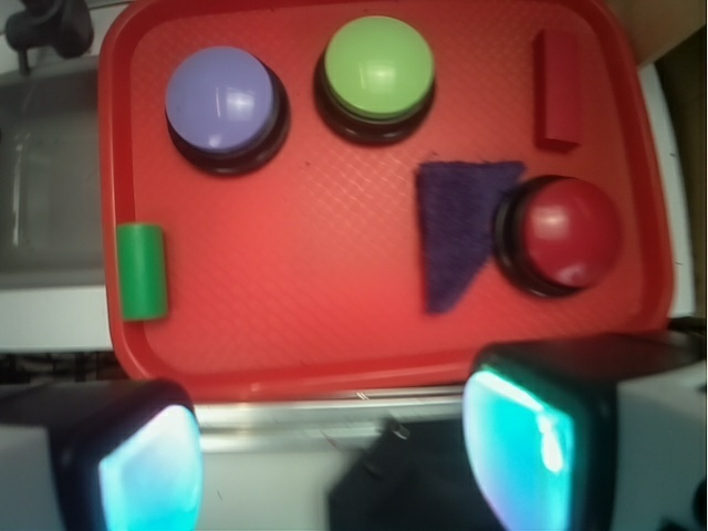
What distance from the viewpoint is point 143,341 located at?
24.4 centimetres

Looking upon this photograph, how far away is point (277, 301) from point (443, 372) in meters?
0.121

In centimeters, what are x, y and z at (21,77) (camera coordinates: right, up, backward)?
(-27.2, 16.6, -28.0)

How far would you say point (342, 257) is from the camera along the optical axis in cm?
25.4

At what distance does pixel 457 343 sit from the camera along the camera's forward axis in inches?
9.93

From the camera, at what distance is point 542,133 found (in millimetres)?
255

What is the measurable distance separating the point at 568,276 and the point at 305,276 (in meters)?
0.173

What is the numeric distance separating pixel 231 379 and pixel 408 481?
132mm

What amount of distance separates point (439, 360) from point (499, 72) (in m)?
0.217

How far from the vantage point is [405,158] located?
10.16 inches

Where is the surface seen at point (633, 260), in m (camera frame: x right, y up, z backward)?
(0.228, 0.008, -0.265)

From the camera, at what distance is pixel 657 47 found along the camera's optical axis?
0.833ft

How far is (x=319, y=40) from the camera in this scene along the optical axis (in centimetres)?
26.4

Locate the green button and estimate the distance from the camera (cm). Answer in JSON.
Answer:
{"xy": [376, 74], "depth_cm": 22.9}

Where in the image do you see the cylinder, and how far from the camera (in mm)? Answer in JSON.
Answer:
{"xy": [142, 271], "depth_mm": 229}

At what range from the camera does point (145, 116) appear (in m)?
0.258
